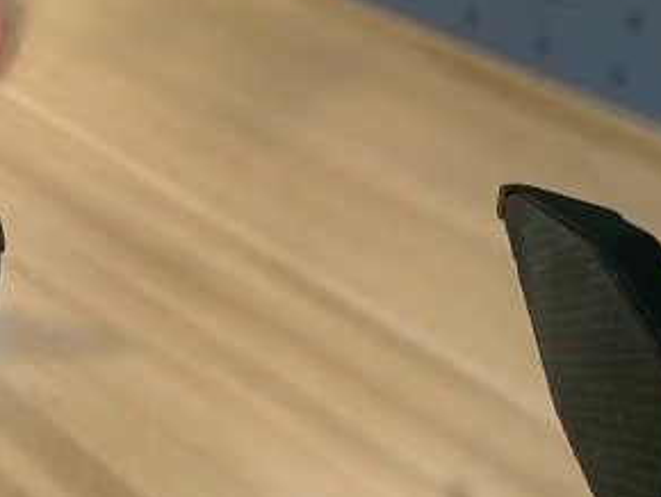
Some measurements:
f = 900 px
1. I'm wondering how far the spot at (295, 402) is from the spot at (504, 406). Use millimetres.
66mm.
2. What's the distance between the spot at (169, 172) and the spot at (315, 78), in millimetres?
68mm.
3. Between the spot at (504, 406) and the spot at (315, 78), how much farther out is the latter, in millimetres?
52mm.
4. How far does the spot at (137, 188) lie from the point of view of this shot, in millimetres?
332mm.
